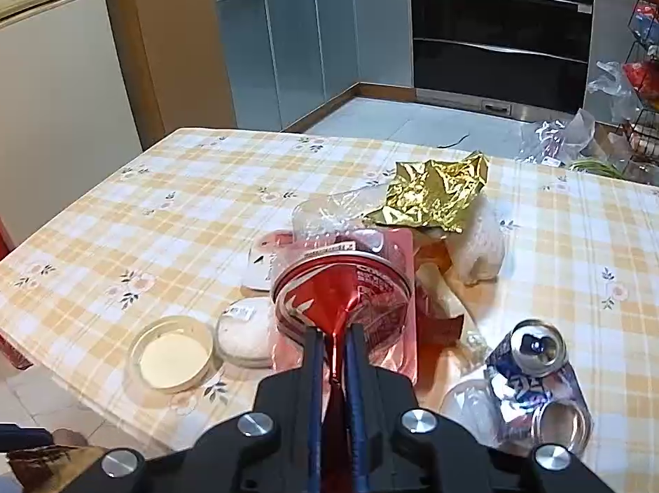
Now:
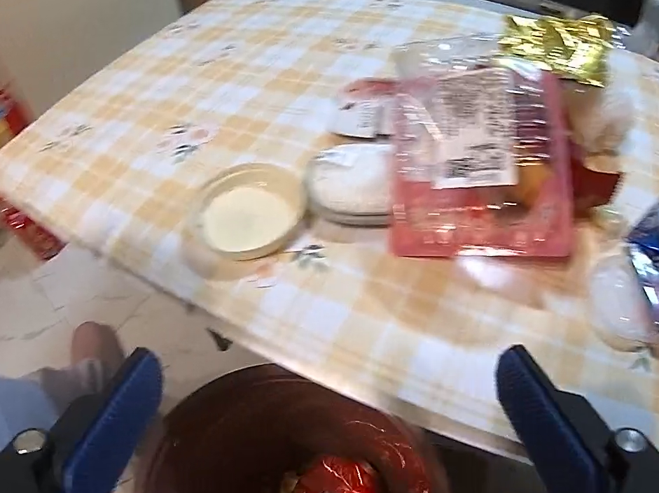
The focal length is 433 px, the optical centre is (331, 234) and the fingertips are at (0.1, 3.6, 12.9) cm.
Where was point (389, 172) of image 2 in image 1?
[272, 327]
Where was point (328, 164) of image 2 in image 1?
[230, 318]
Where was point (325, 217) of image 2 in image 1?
[229, 360]
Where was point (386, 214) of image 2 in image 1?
[273, 359]
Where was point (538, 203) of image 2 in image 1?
[390, 347]
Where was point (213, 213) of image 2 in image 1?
[147, 355]
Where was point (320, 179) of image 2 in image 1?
[224, 331]
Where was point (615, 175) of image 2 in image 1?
[456, 317]
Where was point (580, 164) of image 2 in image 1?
[423, 314]
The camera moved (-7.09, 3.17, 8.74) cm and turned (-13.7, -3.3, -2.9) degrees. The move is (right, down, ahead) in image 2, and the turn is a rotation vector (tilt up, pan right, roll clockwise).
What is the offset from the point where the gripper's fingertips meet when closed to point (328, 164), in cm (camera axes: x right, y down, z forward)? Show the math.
Match in image 1: (230, 318)
Lens distortion: small
Without the rotation = (230, 318) rotated by (13.7, 3.3, 2.9) degrees = (256, 209)
Parallax in x = 256 − 328 = -72 px
Pixels from centre = 256 − 331 = -75 px
Depth = (focal length × move right − pixels from centre × move ahead) ÷ parallax = (433 × (-7.09) − (-75) × 8.74) ÷ (-72) = (-3069.97 − (-655.5)) ÷ (-72) = -2414.47 ÷ (-72) = 33.5 cm
Right of the camera = (x − centre x) × depth ÷ focal length = (328 − 331) × 33.5 ÷ 433 = -0.2 cm
Down from the camera = (y − centre y) × depth ÷ focal length = (164 − 234) × 33.5 ÷ 433 = -5.4 cm
From the fingertips = (right, down, depth) − fingertips = (-0.2, -5.4, 33.5) − (0.1, 3.6, 12.9) = (-0.3, -9.0, 20.6) cm
Is that point where the fingertips would close? no
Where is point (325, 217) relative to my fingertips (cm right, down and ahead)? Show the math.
Match in image 1: (229, 360)
Lens distortion: too large to triangulate
Depth by eye ≈ 31.7 cm
Right of the camera = (x − centre x) × depth ÷ focal length = (325 − 331) × 31.7 ÷ 433 = -0.4 cm
Down from the camera = (y − centre y) × depth ÷ focal length = (217 − 234) × 31.7 ÷ 433 = -1.2 cm
From the fingertips = (right, down, depth) − fingertips = (-0.4, -1.2, 31.7) − (0.1, 3.6, 12.9) = (-0.5, -4.8, 18.8) cm
Is that point where the fingertips would close? no
